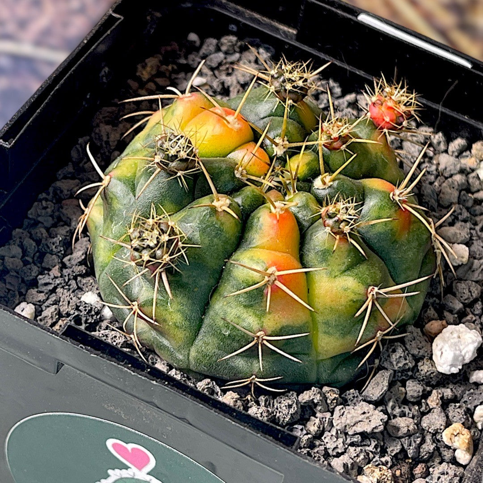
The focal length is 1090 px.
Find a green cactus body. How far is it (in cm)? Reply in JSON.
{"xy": [257, 242], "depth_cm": 16.6}
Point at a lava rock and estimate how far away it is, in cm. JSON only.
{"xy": [358, 418], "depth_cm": 18.0}
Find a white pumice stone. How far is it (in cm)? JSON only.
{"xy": [459, 442], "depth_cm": 18.1}
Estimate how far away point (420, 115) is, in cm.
22.2
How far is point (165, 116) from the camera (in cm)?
18.7
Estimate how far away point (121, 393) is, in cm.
16.8
